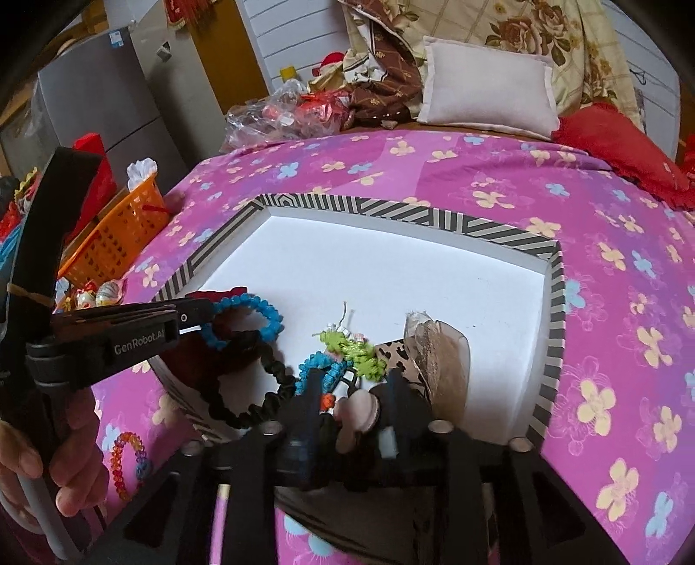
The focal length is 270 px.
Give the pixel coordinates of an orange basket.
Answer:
(117, 230)

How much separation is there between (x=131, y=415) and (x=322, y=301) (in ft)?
0.75

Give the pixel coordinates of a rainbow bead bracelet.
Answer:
(126, 461)

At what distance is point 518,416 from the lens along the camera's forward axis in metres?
0.12

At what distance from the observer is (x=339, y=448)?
4.71 inches

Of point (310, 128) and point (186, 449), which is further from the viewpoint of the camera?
point (310, 128)

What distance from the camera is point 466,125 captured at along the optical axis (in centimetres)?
53.2

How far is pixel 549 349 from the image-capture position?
4.81 inches

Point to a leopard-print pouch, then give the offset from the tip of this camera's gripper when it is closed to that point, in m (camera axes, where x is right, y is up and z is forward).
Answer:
(397, 353), offset (0.028, 0.009, 0.035)

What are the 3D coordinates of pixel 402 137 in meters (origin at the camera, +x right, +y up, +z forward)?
(0.100, 0.326, 0.430)

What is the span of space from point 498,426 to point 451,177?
0.935ft

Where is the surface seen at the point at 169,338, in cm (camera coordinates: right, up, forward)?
(-8.2, -1.3, 10.2)

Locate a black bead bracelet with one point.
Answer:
(243,404)

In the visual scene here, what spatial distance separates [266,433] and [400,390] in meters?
0.05

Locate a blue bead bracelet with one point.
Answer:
(259, 307)

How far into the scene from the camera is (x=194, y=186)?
536 mm

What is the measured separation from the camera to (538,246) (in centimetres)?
16.3

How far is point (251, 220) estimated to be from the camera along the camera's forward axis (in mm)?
303

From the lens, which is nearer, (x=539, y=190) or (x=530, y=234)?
(x=530, y=234)

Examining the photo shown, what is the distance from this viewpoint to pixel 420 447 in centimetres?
7.2

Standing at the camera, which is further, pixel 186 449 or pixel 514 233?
pixel 514 233

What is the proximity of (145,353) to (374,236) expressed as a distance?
0.21 m
